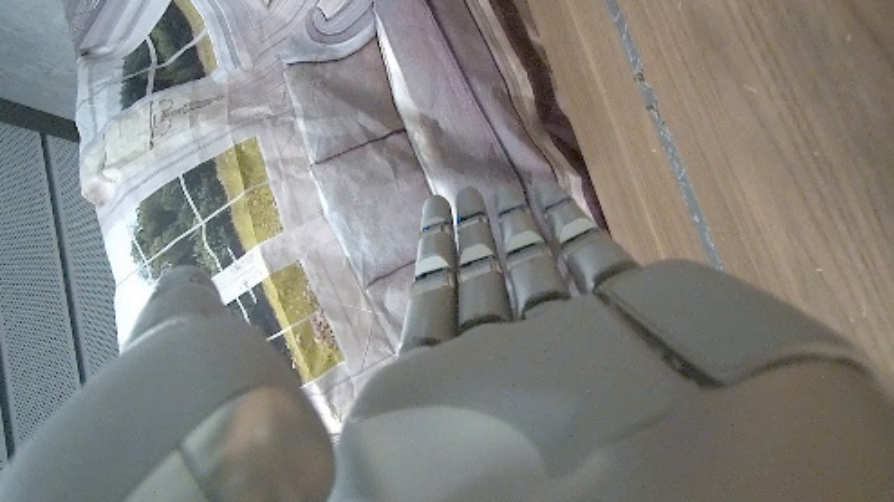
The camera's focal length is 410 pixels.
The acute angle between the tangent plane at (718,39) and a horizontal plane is 0 deg.
